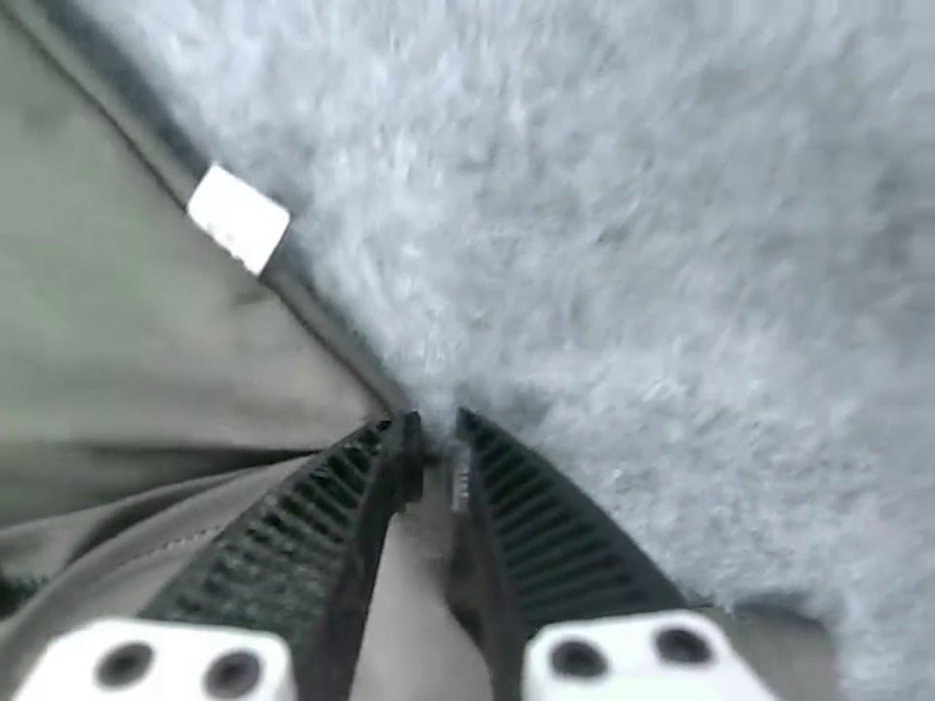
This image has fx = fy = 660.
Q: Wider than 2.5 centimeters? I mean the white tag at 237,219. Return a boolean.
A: false
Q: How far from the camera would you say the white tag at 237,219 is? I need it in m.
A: 0.121 meters
